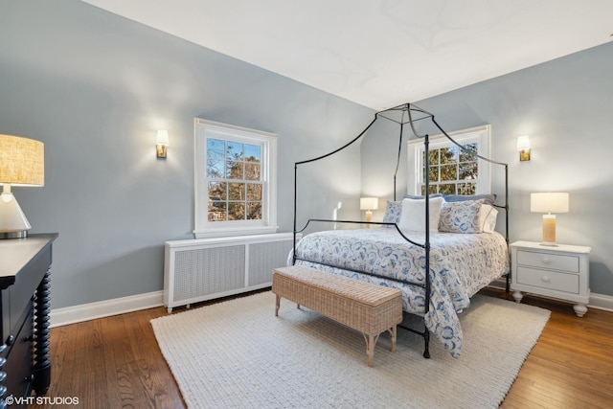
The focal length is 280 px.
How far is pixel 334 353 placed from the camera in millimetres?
1976

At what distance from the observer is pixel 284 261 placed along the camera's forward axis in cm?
357

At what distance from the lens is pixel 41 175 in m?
1.66

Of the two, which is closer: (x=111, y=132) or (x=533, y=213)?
(x=111, y=132)

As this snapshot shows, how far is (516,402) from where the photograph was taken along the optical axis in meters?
1.52

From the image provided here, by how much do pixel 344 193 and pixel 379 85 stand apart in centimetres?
177

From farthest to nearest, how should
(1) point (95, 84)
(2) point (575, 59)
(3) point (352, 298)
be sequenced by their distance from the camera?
(2) point (575, 59) > (1) point (95, 84) > (3) point (352, 298)

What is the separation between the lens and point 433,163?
423 cm

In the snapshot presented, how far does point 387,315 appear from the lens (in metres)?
1.88

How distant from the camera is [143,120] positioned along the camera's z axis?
2.76m

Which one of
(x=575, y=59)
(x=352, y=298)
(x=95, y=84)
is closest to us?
(x=352, y=298)

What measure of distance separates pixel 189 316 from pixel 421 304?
2.03m

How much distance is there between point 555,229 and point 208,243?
3.56 metres

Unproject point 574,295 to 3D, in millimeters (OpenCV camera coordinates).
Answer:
(2484, 844, 2629)

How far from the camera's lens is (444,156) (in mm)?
4098

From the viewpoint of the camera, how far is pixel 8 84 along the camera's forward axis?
2158 mm

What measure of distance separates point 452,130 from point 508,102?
2.23 feet

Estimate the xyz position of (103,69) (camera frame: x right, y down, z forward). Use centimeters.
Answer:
(-177, -118, 247)

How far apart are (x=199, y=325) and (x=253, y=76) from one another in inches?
103

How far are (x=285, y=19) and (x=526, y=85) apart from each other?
2853mm

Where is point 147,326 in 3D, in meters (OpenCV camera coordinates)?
(-1.36, 1.05, 2.44)

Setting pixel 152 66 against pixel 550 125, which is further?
pixel 550 125

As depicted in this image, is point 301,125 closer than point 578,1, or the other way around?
point 578,1
